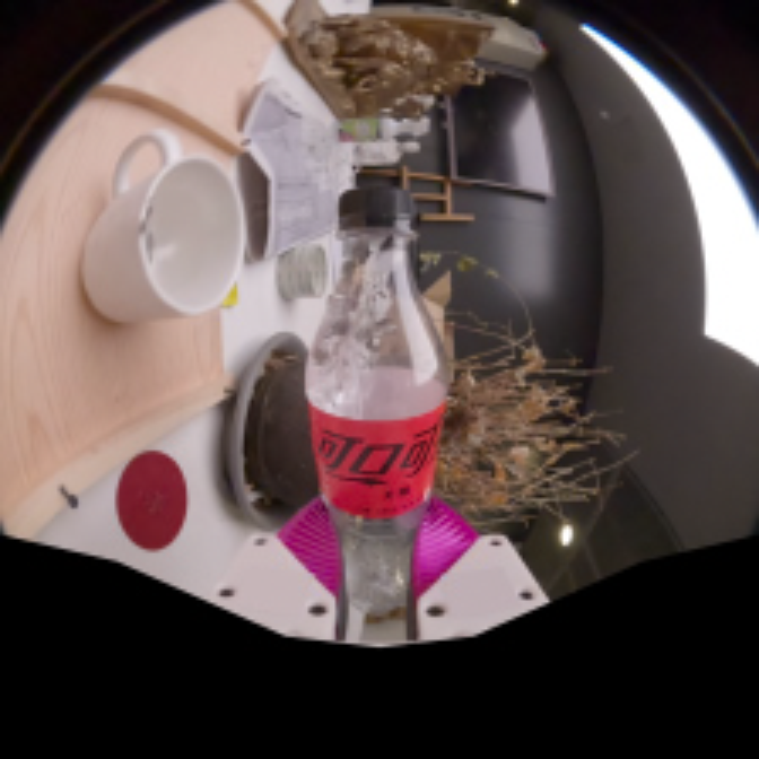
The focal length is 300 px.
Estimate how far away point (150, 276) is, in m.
0.090
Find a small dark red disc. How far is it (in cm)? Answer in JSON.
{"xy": [150, 499], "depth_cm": 16.4}
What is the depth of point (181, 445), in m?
0.216
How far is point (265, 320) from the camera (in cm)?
37.6
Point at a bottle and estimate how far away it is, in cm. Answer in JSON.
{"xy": [374, 371], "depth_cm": 8.3}
